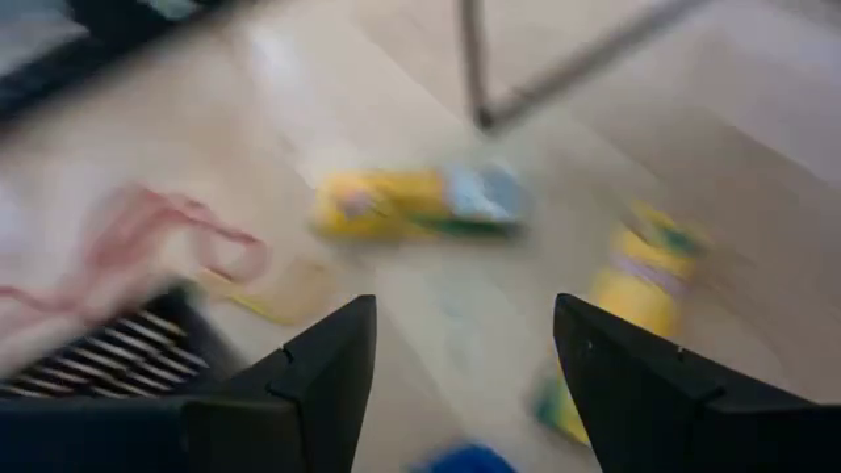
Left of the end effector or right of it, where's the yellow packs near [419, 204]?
left

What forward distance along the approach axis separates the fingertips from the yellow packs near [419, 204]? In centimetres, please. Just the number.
8.9

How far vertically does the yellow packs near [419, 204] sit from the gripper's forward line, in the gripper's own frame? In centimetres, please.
0.3 up

